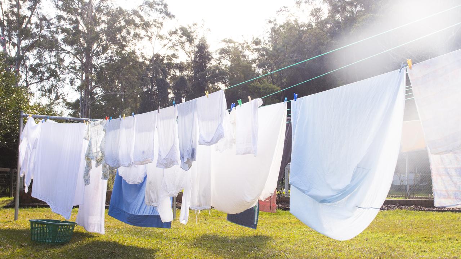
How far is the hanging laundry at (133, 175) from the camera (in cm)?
482.8
